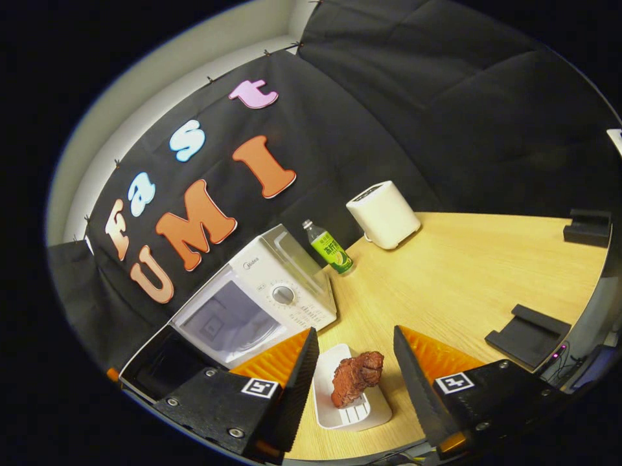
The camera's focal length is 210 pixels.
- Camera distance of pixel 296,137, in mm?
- 811 mm
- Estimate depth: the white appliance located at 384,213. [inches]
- 18.2 in
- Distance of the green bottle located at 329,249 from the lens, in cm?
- 56.1 cm
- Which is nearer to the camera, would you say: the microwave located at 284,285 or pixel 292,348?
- pixel 292,348
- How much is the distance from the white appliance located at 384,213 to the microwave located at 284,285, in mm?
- 290 mm
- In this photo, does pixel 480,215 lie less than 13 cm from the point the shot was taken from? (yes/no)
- no
